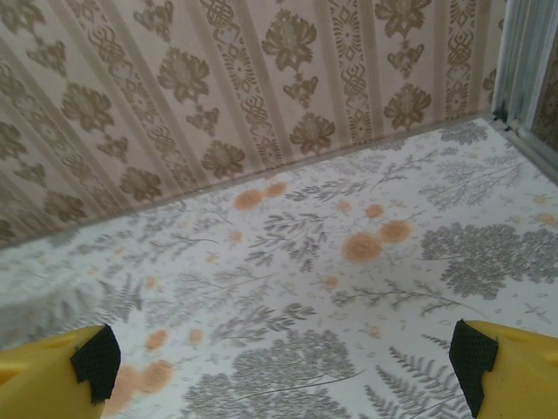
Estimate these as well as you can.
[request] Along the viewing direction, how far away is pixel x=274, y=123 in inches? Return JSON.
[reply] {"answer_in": 19.3}
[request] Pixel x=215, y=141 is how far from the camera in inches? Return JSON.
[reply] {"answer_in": 19.7}
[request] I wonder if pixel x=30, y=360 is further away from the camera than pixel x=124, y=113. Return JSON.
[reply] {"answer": false}
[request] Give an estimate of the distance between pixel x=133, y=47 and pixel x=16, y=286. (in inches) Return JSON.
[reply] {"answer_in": 14.6}
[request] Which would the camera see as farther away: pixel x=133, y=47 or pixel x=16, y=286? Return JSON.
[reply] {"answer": "pixel x=16, y=286"}
